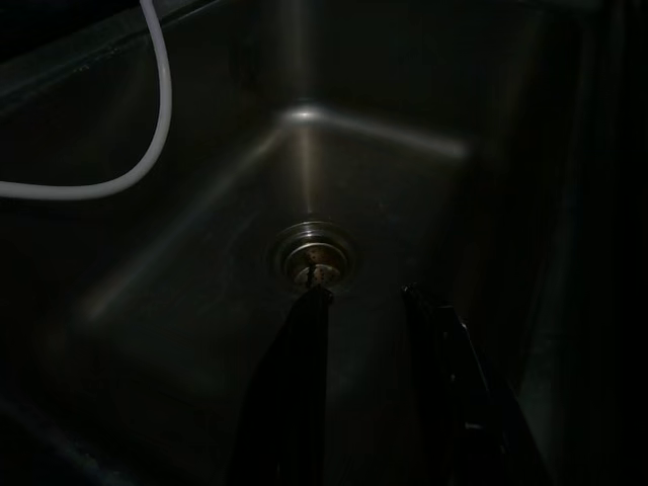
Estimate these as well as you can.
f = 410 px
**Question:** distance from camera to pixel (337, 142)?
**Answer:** 55 centimeters

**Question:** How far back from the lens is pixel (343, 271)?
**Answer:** 43 centimeters

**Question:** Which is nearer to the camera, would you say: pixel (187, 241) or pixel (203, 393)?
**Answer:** pixel (203, 393)

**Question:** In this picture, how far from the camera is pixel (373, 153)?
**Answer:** 53 centimeters

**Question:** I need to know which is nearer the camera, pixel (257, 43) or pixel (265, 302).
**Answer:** pixel (265, 302)

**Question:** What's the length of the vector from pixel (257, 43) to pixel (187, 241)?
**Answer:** 25 centimeters

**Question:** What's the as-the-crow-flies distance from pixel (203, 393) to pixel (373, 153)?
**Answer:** 35 centimeters

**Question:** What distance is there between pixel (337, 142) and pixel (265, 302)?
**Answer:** 26 centimeters

